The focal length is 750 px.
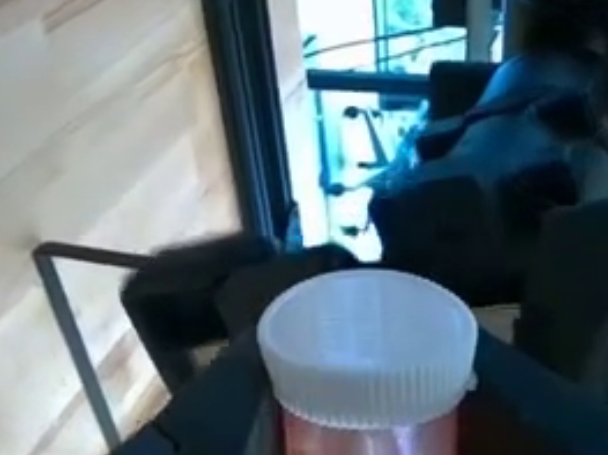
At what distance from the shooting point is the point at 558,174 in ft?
0.531

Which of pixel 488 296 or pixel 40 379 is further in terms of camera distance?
pixel 40 379

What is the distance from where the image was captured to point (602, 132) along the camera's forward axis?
0.579ft

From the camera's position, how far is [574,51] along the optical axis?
191 mm

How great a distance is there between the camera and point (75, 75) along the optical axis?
1.431ft

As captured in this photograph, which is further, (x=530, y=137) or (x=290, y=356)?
(x=530, y=137)

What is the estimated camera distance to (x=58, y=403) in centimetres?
46.1

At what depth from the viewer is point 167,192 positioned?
1.808ft

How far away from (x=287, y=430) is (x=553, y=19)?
0.150 m

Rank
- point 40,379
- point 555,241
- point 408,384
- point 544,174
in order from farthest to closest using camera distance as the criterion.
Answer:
point 40,379, point 544,174, point 555,241, point 408,384

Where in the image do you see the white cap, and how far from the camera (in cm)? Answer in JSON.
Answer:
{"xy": [368, 347], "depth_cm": 8.7}

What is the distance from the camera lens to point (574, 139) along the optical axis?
0.170 metres

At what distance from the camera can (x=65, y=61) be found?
42.8cm

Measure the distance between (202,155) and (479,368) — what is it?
1.702 feet

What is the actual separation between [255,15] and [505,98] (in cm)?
46.7

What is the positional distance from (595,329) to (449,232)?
1.39 inches

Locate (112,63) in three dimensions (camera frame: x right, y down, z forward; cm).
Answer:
(-12.0, -10.3, 46.8)

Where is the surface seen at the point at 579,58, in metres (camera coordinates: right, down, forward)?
(0.069, -0.042, 0.188)
